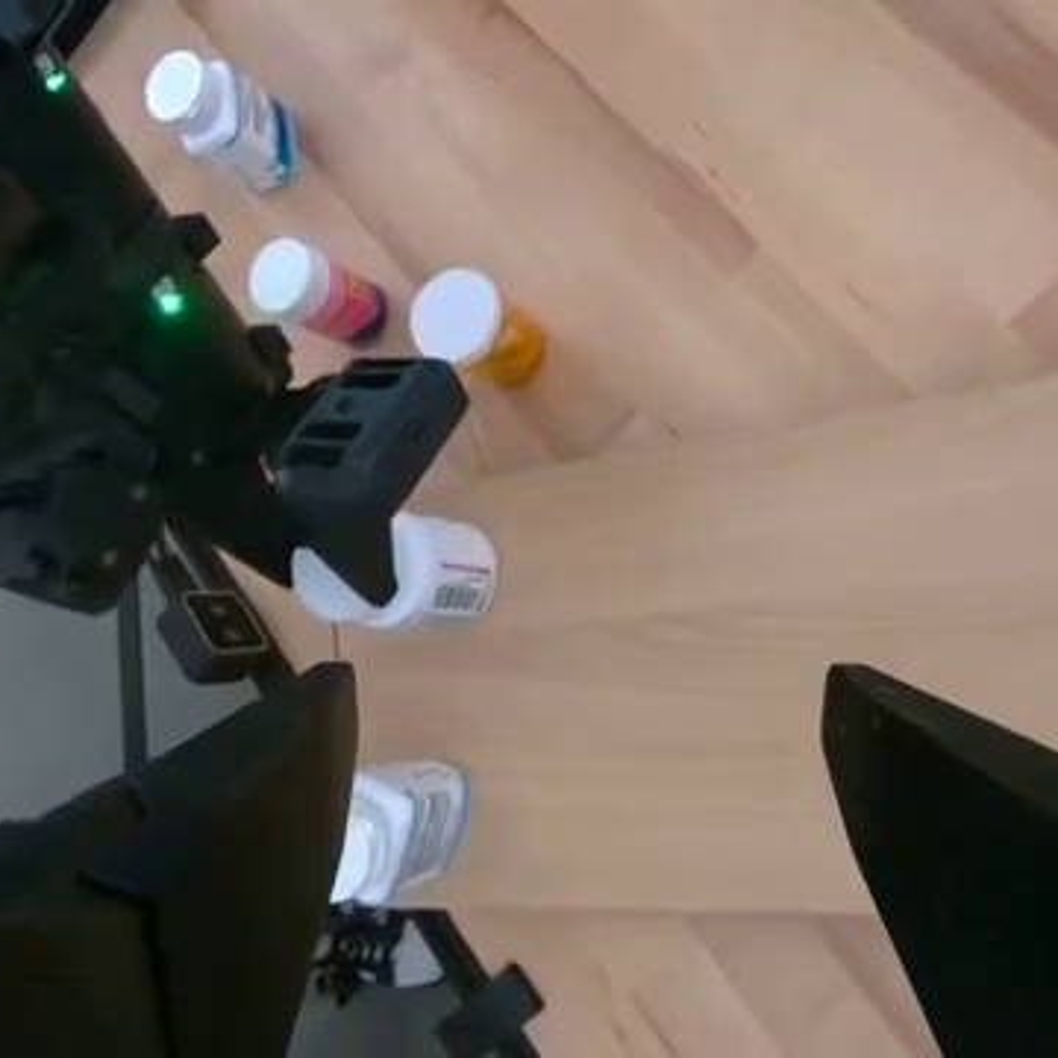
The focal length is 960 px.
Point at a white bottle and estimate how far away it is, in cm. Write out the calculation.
Position in the image: (207, 101)
Edge pixels: (199, 156), (249, 80)
Apparent size = √((249 - 199)² + (156 - 80)²) = 91 px
Actual size ≈ 5.2 cm
Depth = focal length × actual size / apparent size = 960 × 5.2 / 91 = 54.9 cm
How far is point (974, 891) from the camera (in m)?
0.08
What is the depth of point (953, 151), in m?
0.41
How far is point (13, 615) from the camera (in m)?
1.89
